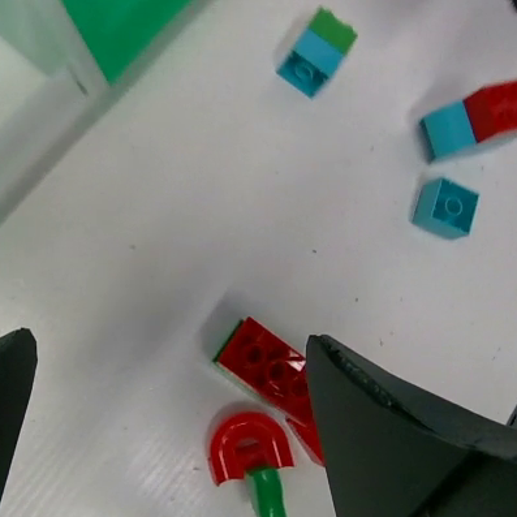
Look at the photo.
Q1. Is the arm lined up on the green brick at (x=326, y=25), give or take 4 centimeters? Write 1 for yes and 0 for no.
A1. 0

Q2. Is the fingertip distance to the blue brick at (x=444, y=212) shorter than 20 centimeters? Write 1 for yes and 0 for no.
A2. 0

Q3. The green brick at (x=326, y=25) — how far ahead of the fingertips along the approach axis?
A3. 258 millimeters

